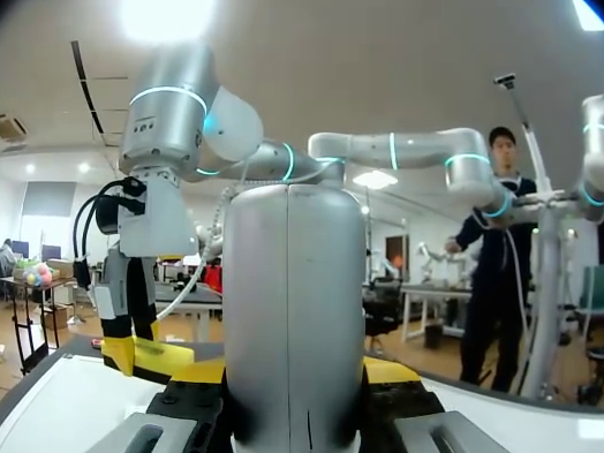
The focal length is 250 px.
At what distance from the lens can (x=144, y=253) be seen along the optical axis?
0.188m

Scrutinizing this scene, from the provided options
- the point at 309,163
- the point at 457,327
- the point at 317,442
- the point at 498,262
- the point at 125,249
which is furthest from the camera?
the point at 457,327

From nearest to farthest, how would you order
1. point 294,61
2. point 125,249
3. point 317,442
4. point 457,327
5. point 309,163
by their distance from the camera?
point 317,442 < point 125,249 < point 309,163 < point 294,61 < point 457,327

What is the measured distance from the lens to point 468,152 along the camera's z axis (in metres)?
0.473

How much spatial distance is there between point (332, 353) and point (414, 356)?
2897 millimetres

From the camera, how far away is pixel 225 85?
2.058 m

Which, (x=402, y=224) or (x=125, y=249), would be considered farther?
(x=402, y=224)

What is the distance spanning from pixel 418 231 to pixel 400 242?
0.467m

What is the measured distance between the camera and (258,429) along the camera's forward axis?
61mm

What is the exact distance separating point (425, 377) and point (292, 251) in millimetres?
408

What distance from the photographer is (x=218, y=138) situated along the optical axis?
30.2 cm

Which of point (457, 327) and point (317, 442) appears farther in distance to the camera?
point (457, 327)

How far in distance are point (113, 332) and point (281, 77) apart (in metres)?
2.379

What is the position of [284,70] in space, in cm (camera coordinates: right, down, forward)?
(-15.6, -143.4, 190.3)

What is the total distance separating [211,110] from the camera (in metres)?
0.278

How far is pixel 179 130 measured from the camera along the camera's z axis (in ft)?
0.686

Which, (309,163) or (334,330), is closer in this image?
(334,330)

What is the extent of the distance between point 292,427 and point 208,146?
12.99 inches

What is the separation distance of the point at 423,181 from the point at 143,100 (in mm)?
4534

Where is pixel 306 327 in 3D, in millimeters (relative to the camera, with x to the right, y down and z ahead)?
(1, 30, 68)

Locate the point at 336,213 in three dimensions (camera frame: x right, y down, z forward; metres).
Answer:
(0.011, -0.004, 0.078)

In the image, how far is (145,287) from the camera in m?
0.229

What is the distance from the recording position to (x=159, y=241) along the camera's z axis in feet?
0.649
